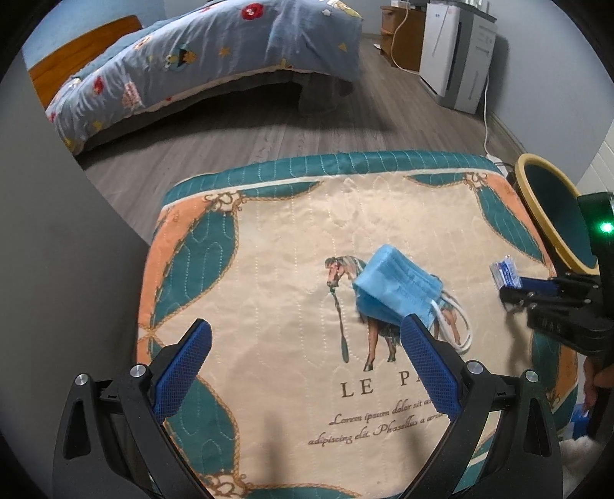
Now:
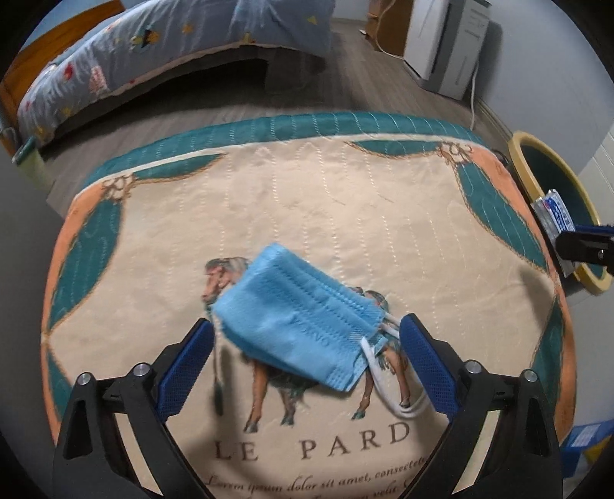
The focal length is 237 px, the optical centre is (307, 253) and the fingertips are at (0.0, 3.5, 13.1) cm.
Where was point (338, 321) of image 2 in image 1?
[420, 290]
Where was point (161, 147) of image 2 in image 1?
[260, 171]
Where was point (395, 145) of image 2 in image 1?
[435, 177]
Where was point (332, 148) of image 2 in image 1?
[395, 181]
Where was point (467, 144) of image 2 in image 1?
[483, 172]
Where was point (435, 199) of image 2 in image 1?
[464, 215]
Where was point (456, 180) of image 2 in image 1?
[477, 201]
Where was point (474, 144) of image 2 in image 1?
[489, 171]
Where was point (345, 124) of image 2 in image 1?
[402, 161]
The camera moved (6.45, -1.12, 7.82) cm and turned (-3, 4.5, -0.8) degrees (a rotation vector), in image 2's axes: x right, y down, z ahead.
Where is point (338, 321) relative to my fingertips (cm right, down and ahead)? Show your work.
Same point in image 1: (420, 290)
Lens distortion: too large to triangulate
Estimated depth ≈ 11.3 cm
Right of the camera ≈ 1.5 cm
Down from the camera ≈ 3.4 cm
Offset = (right, down, depth) − fingertips = (1.5, 3.4, 11.3) − (0.0, 3.5, 13.1) = (1.5, -0.1, -1.8) cm
Between the fingers? yes
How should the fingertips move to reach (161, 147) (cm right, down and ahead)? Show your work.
Same point in image 1: (260, 171)
Lens distortion: too large to triangulate
Estimated depth ≈ 17.9 cm
Right of the camera ≈ -14.0 cm
Down from the camera ≈ -10.2 cm
Offset = (right, down, depth) − fingertips = (-14.0, -10.2, 17.9) − (0.0, 3.5, 13.1) = (-14.0, -13.7, 4.8) cm
Between the fingers? no
